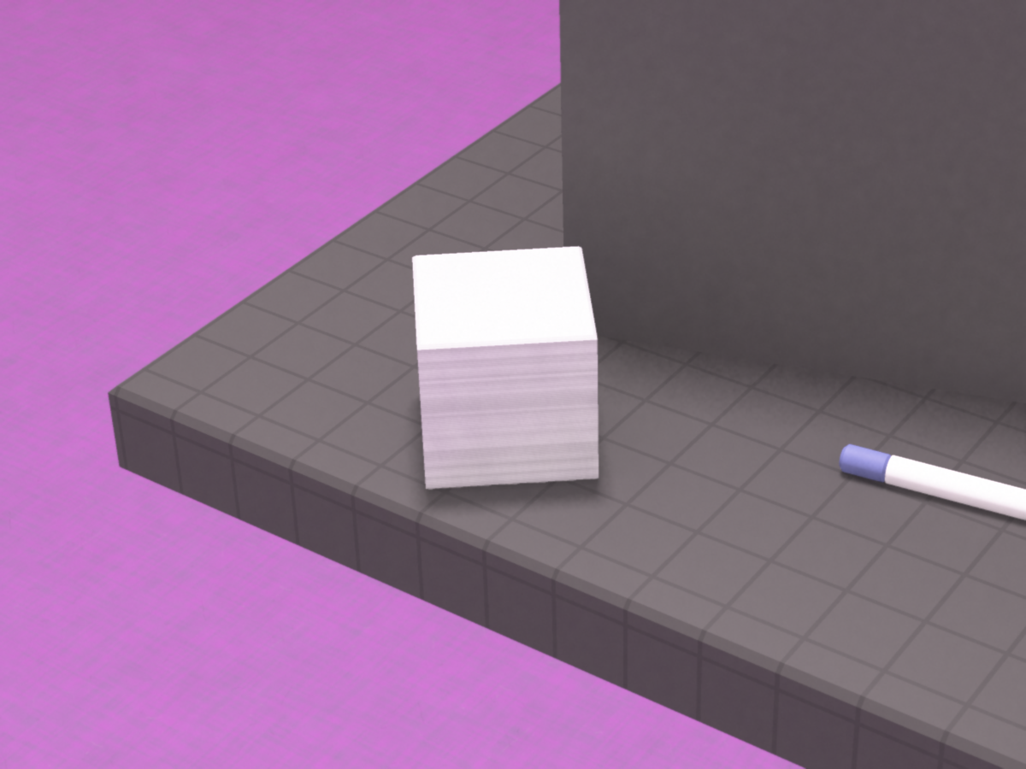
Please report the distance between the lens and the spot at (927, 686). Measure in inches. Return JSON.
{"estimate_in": 20.7}
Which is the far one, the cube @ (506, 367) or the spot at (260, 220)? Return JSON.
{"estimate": "spot at (260, 220)"}
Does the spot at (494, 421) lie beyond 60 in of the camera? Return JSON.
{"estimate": false}
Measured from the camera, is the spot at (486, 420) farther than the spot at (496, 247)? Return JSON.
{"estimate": false}
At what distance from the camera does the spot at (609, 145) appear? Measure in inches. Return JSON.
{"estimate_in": 24.3}
